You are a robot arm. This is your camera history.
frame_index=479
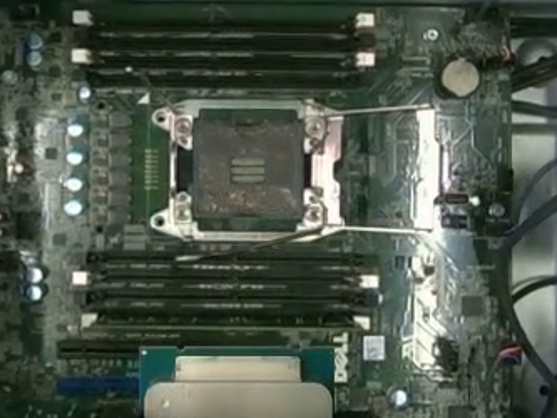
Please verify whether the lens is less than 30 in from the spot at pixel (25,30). yes
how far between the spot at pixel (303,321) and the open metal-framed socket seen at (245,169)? 3.4 in
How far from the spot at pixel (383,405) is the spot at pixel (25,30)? 11.0 in
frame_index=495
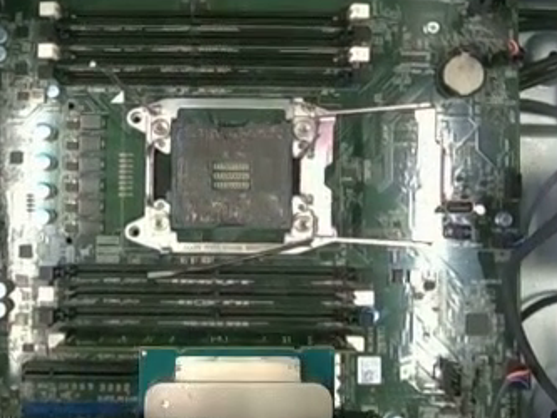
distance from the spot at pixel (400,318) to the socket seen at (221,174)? 4.5 in
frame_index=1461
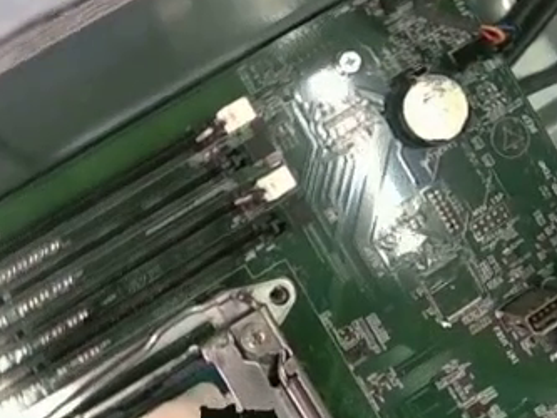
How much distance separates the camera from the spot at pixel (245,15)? 5.6 in
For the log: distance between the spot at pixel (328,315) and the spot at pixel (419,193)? 1.8 in
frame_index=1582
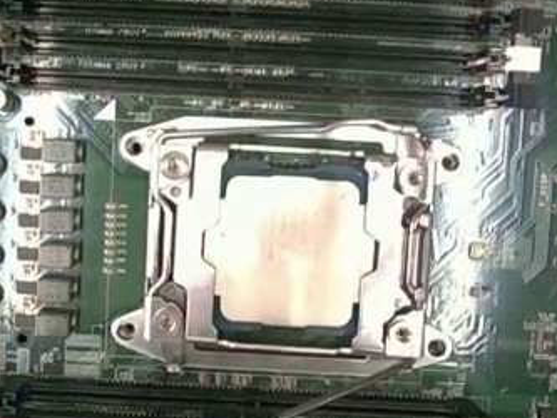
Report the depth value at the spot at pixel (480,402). 8.5 in
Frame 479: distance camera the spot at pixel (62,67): 13.6 in
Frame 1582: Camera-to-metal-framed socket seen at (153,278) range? 7.8 in
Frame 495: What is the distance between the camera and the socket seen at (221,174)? 12.7 in
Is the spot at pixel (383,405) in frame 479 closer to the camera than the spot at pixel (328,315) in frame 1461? no
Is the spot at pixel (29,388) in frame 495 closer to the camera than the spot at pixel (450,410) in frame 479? yes
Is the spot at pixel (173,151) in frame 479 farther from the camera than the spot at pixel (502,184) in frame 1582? yes
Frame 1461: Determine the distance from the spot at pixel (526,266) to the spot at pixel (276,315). 3.1 in
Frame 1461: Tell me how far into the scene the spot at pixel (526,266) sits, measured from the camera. 8.4 in
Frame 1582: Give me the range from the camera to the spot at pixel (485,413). 8.2 in
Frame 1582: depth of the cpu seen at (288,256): 7.8 in
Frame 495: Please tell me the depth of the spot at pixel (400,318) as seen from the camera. 13.3 in
